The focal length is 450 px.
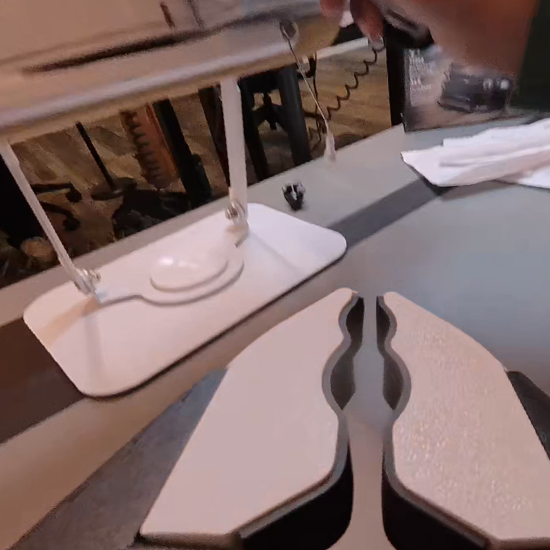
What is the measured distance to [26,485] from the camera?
256mm

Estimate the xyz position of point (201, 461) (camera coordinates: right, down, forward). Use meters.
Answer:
(-0.011, 0.031, 0.074)

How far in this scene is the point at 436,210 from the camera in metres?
0.40

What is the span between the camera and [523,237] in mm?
335

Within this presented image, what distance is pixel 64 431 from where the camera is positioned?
28.3 cm

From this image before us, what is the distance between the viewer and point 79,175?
3.17 meters

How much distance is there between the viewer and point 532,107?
7.76 inches

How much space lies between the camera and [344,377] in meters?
0.10

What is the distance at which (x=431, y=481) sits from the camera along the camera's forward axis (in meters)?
0.06

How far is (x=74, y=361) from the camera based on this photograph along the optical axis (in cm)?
33.2
